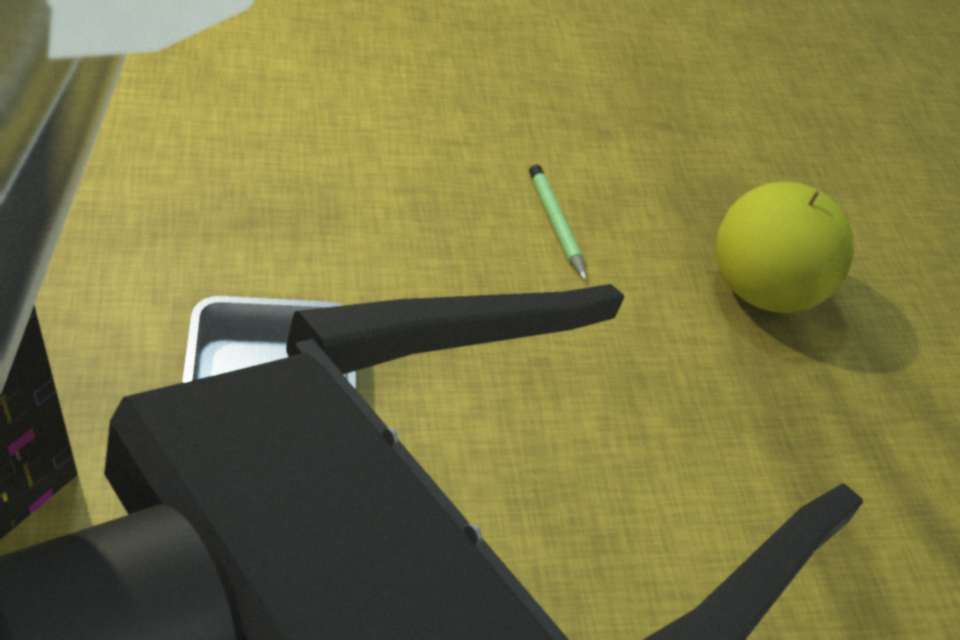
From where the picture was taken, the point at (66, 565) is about 179 mm away.
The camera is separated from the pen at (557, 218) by 642 mm.
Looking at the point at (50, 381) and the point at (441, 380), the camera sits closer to the point at (50, 381).
